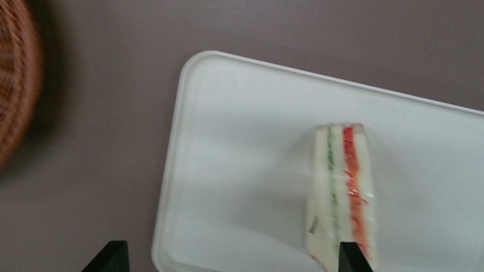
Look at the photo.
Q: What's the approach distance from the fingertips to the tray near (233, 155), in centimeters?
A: 22 centimeters
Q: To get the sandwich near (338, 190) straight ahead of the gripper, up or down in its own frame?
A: Down
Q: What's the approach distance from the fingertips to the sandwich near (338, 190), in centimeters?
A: 18 centimeters
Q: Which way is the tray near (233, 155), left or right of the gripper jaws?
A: Left
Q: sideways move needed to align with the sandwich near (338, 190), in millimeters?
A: Right 87 millimeters
